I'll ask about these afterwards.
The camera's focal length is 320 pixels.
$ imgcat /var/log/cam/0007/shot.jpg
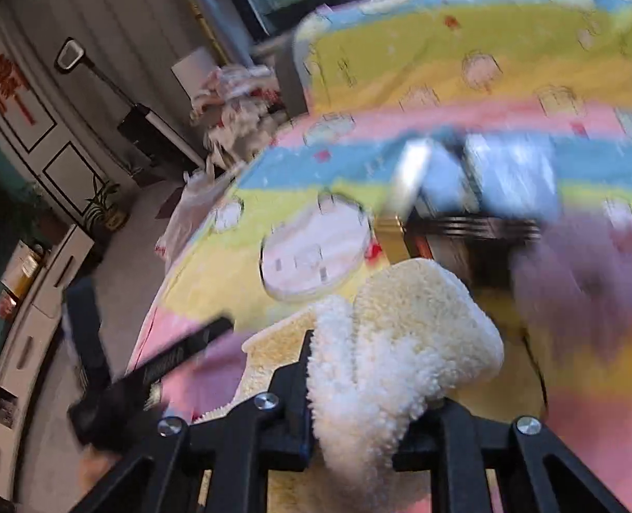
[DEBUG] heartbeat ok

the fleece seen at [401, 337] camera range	9.4 cm
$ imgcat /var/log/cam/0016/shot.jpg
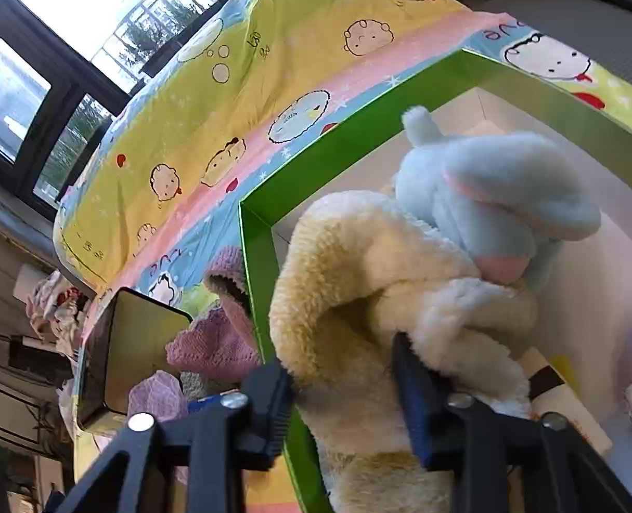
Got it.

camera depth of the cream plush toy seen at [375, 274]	10.1 cm
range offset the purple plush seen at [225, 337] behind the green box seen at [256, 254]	4.2 cm
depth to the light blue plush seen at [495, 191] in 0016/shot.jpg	9.4 cm
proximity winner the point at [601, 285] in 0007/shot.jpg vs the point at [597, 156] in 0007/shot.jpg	the point at [601, 285] in 0007/shot.jpg
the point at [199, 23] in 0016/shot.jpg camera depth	91.5 cm
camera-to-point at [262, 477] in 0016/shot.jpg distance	18.8 cm
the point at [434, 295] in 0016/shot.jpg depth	9.4 cm
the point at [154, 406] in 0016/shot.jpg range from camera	17.7 cm
